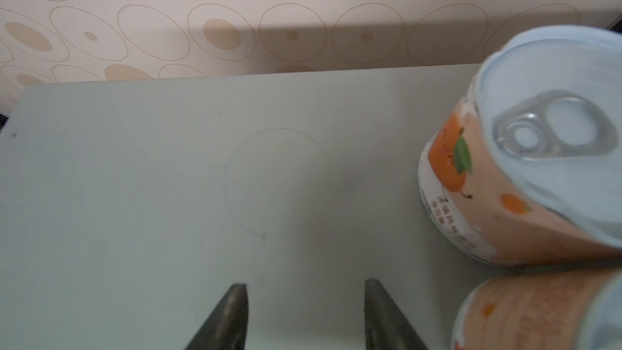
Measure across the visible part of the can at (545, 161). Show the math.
Real span: about 8.0 cm
Edges: (545, 27), (545, 263)
Apparent span = 263 - 27 = 236 px
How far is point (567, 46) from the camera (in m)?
0.091
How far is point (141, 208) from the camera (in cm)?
14.0
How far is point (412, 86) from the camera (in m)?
0.162
